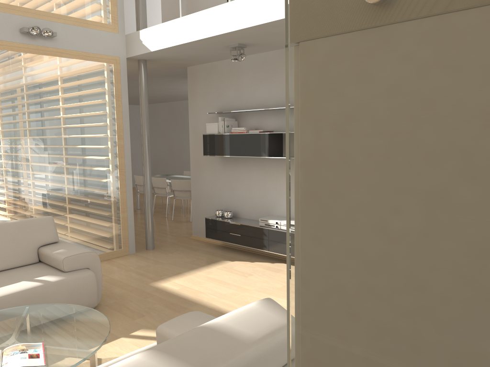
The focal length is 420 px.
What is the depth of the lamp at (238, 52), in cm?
505.5
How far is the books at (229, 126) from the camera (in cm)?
585.9
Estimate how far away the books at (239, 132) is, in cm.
566.3
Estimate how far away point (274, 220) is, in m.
5.44
